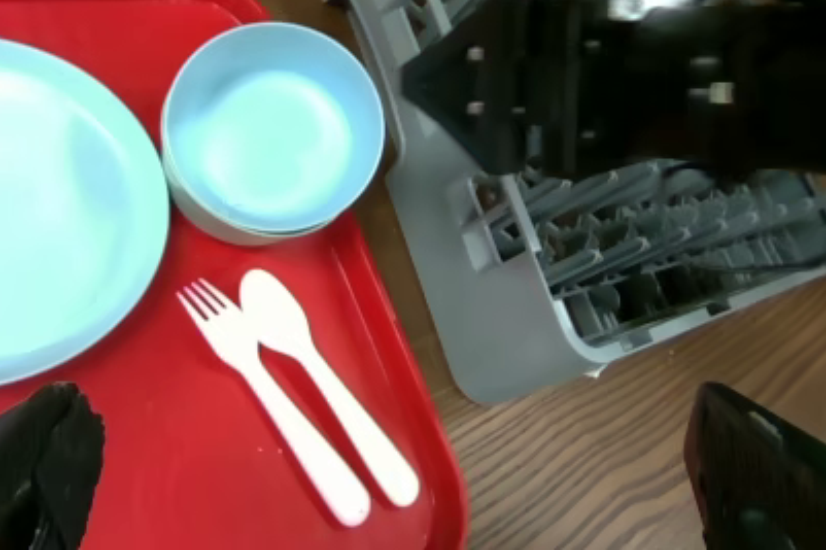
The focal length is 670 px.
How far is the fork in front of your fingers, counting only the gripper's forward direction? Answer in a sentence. I'd say 223 mm.
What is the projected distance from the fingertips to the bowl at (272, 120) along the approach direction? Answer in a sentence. I'd say 338 mm.
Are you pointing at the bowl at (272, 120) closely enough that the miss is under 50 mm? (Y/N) N.
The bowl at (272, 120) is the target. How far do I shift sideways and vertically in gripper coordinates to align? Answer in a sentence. It's 79 mm to the left and 84 mm down.
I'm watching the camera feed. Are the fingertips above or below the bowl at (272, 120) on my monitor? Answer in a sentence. In the image, the fingertips are below the bowl at (272, 120).
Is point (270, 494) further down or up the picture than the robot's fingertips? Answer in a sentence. Point (270, 494) is further down in the picture.
